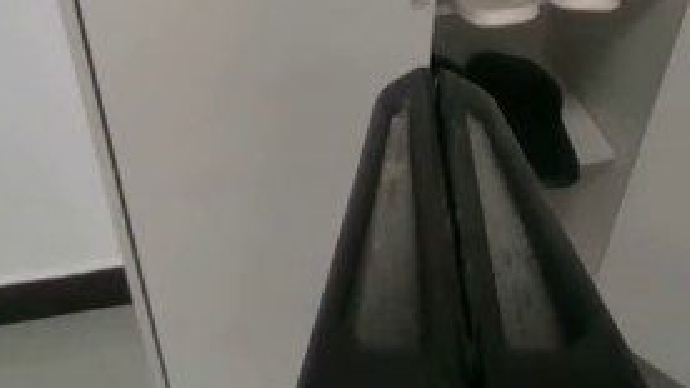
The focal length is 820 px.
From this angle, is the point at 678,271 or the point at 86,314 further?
the point at 86,314

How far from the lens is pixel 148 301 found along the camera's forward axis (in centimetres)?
76.0

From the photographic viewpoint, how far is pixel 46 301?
1.175m

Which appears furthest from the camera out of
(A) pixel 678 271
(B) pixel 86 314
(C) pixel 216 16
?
(B) pixel 86 314

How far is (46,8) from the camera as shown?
33.61 inches

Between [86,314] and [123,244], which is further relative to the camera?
[86,314]

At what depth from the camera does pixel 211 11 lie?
56.3cm

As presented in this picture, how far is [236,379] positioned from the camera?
90.3 centimetres

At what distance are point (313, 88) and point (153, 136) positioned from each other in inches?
5.10

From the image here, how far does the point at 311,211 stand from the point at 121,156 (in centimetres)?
18.7

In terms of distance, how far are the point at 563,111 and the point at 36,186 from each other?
66.7 centimetres

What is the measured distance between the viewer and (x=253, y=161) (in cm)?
67.9

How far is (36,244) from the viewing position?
1109mm

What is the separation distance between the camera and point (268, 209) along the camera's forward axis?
2.376ft

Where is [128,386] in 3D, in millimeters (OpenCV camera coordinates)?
(-295, 260, 1131)

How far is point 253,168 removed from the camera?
68.4cm

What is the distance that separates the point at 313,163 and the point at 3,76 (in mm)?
430

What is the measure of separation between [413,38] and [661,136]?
324 mm

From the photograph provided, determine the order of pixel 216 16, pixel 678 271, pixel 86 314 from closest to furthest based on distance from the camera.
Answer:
pixel 216 16
pixel 678 271
pixel 86 314

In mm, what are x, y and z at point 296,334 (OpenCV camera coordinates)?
(-52, 147, 874)

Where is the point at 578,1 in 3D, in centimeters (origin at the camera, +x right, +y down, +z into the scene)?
(20.4, -16.9, 69.2)

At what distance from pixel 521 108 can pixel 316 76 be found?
367 mm
